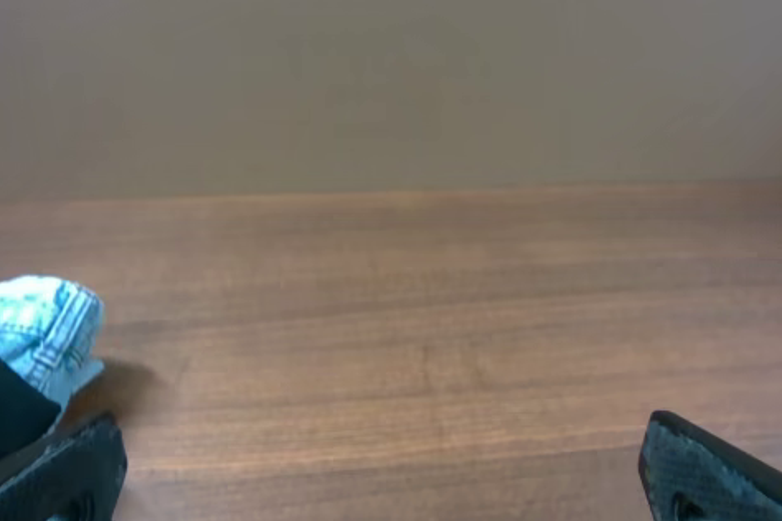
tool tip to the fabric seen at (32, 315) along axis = 18 cm
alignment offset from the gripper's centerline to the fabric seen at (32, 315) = left 20 cm, then down 9 cm
